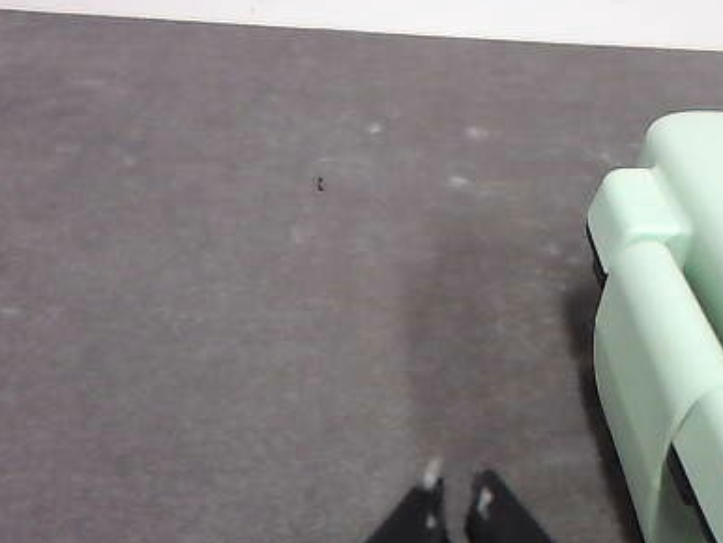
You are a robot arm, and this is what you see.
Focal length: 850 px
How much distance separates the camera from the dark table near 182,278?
It's roughly 15.0 in from the lens.
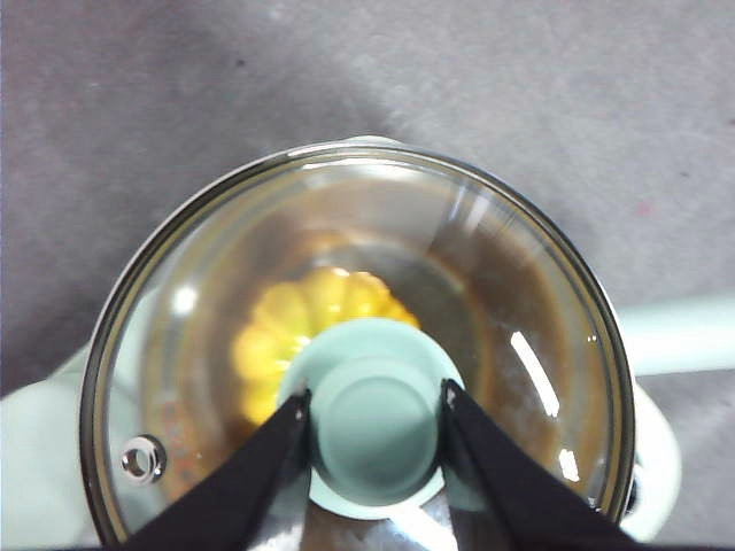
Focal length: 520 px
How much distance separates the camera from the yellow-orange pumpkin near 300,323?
It's roughly 6.5 in from the lens.
